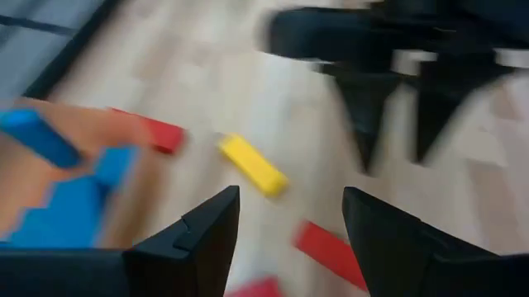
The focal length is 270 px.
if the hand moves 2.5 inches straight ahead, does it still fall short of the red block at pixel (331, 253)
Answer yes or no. Yes.
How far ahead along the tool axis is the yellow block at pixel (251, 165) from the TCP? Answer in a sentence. In the pointing direction, the distance still to close between the jaws and the yellow block at pixel (251, 165) is 5.9 inches.
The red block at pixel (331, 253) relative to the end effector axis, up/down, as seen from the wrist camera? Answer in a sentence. According to the wrist camera, the red block at pixel (331, 253) sits relative to the claw's center line at 4.3 inches down.
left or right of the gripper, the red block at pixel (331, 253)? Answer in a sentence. The side of the gripper that the red block at pixel (331, 253) is on is the right.
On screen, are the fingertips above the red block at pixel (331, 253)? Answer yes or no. Yes.
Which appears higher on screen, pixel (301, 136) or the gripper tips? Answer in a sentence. Pixel (301, 136) is higher in the photo.
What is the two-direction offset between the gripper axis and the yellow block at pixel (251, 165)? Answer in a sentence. In the gripper's frame, pointing the fingers straight at the yellow block at pixel (251, 165) calls for a shift of 1.0 inches left and 2.0 inches down.
